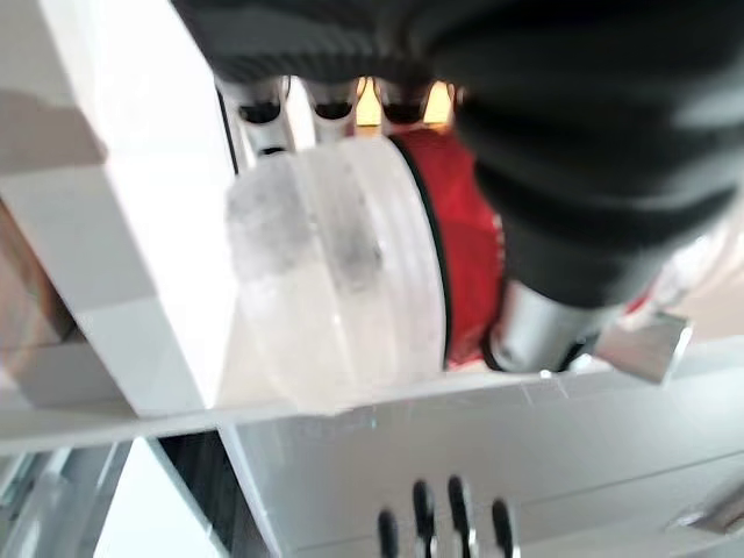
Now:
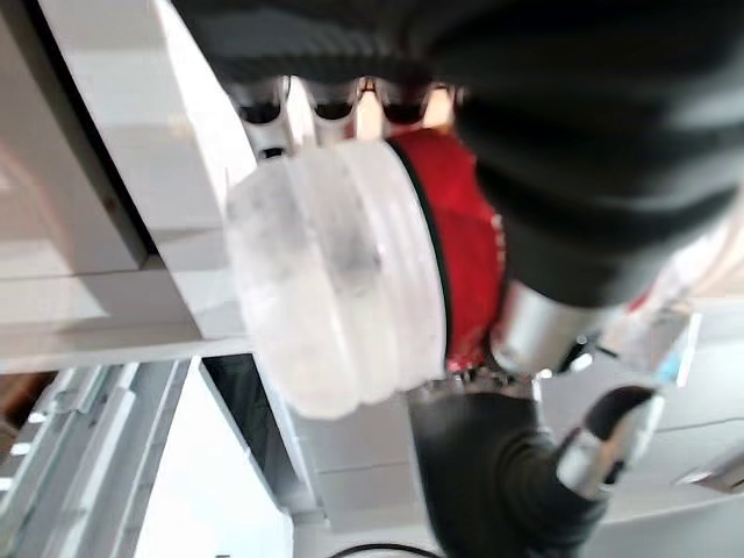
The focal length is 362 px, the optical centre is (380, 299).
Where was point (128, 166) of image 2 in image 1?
[36, 228]
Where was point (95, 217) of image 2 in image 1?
[8, 285]
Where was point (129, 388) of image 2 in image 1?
[60, 474]
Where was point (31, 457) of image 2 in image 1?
out of view
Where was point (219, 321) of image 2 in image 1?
[156, 397]
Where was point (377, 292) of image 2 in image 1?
moved
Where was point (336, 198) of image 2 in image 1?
moved
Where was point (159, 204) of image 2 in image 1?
[77, 268]
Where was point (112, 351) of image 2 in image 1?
[28, 439]
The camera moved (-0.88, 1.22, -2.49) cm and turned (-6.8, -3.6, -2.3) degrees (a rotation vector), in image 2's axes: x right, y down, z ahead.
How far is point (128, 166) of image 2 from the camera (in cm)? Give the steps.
Match in image 1: (36, 228)
Lens distortion: small
Without the rotation = (36, 228) rotated by (6.8, 3.6, 2.3) degrees = (71, 174)
Parallax in x = 71 - 128 = -57 px
Pixels from centre = 71 - 380 = -309 px
Depth = (focal length * move right - pixels from centre * move ahead) / parallax = (362 * (-0.88) - (-309) * (-2.49)) / (-57) = (-318.56 - 769.41) / (-57) = -1087.97 / (-57) = 19.1 cm
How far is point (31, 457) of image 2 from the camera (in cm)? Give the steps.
Match in image 1: out of view, so can't triangulate
Estimated depth: about 31.2 cm
